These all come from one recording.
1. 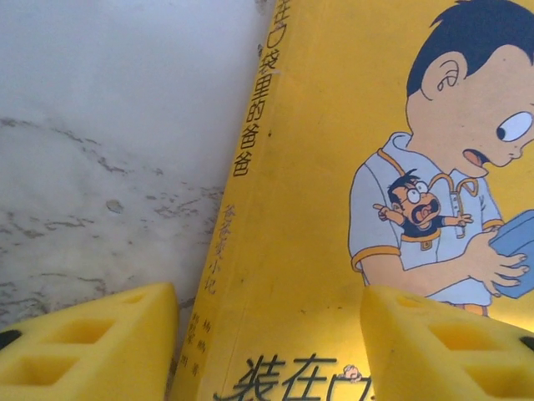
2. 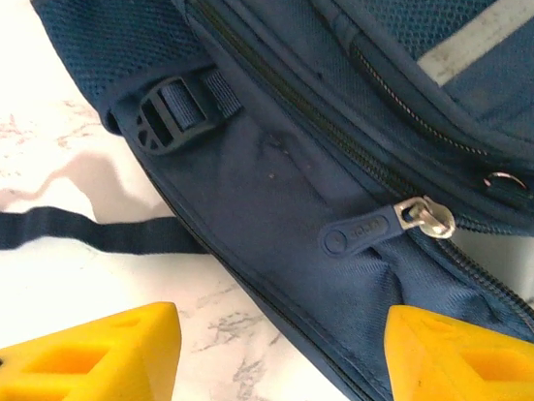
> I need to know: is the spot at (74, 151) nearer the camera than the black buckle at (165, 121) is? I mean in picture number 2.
Nope.
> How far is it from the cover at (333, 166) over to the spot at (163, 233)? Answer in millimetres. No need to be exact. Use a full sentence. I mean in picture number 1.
The distance of the cover at (333, 166) from the spot at (163, 233) is about 50 millimeters.
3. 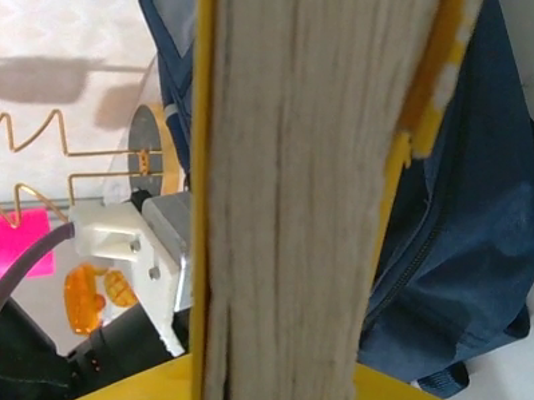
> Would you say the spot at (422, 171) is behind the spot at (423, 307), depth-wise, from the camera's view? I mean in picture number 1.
Yep.
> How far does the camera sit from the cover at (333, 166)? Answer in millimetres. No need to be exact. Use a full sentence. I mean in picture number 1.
The camera is separated from the cover at (333, 166) by 91 millimeters.
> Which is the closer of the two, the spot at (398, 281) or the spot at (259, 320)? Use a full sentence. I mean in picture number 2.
Weighing the spot at (398, 281) against the spot at (259, 320) for camera distance, the nearer is the spot at (398, 281).
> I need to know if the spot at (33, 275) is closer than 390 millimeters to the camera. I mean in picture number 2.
Yep.
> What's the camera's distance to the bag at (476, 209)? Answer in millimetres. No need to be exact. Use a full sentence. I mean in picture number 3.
The depth of the bag at (476, 209) is 230 millimeters.
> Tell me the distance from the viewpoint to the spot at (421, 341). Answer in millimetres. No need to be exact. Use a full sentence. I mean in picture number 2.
The spot at (421, 341) sits 72 millimeters from the camera.
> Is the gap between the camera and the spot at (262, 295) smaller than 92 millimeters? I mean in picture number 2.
Nope.
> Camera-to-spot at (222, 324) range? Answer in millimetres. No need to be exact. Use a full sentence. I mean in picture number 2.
From where the picture was taken, the spot at (222, 324) is about 216 millimeters away.
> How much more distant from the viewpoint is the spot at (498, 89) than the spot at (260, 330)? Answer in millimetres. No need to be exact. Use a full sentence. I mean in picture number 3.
Along the optical axis, the spot at (498, 89) is offset behind the spot at (260, 330) by 165 millimeters.
